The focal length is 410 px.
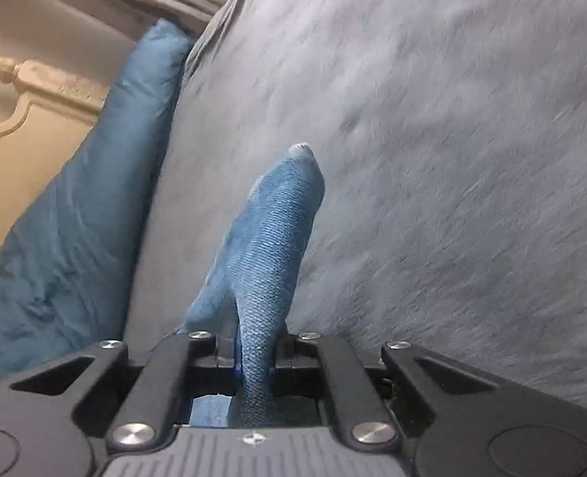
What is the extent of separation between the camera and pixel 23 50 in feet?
3.825

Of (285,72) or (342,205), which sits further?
(285,72)

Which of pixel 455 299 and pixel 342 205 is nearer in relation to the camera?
pixel 455 299

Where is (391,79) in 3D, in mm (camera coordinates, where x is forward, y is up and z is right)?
(215, 88, 57)

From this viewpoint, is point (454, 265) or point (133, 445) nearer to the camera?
point (133, 445)

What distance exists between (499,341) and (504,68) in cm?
11.6

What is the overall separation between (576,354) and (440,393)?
0.071m

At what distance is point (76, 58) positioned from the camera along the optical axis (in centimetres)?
127.9

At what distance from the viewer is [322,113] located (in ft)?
0.850

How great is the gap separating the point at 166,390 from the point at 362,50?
23.5 cm

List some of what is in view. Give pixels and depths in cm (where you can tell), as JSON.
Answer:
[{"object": "grey sheet", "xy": [506, 87], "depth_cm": 15.3}, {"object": "teal duvet", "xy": [65, 253]}]

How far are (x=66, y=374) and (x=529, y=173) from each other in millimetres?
161

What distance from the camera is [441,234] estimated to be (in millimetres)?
164

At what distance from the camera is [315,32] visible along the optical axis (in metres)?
0.295

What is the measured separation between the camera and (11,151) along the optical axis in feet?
3.039

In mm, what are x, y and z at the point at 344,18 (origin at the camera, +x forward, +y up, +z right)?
(266, 157, 40)

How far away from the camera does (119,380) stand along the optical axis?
3.26 inches

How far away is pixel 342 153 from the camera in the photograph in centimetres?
23.2
